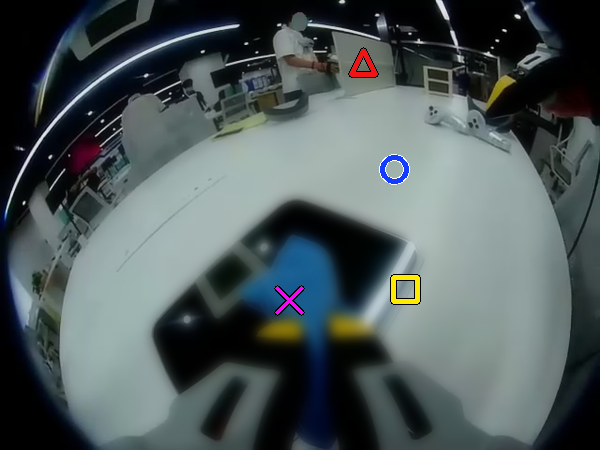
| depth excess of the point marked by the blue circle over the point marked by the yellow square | 4.8 inches |
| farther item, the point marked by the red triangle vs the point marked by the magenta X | the point marked by the red triangle |
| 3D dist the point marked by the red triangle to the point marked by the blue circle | 39.0 inches |
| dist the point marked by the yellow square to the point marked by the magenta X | 3.4 inches |
